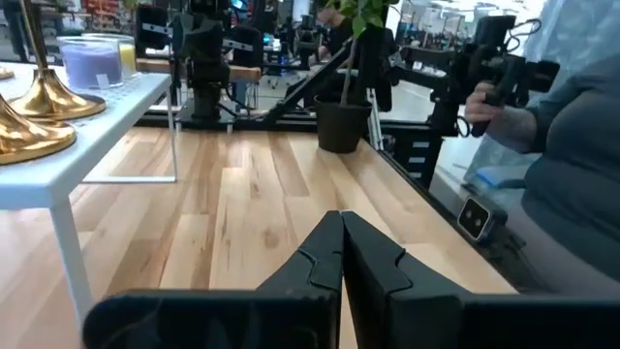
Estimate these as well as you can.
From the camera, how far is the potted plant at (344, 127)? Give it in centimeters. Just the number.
61.7
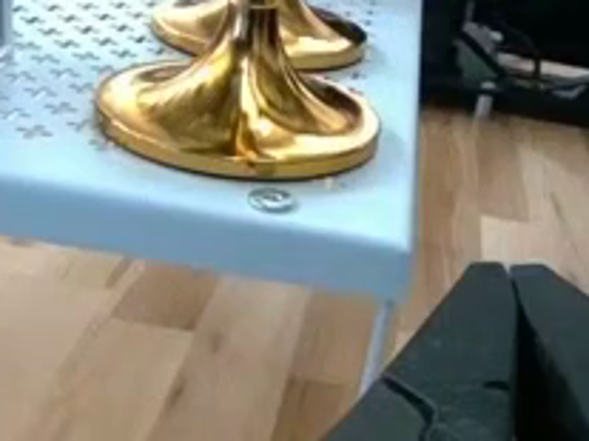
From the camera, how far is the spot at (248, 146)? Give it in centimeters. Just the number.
19.7
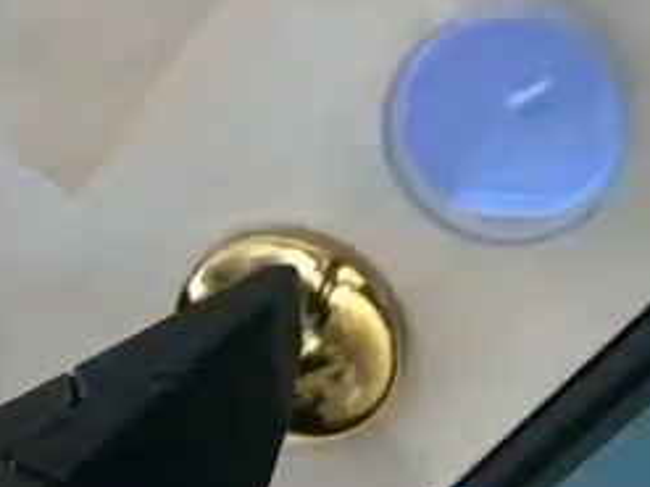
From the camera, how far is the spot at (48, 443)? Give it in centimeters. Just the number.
6.9
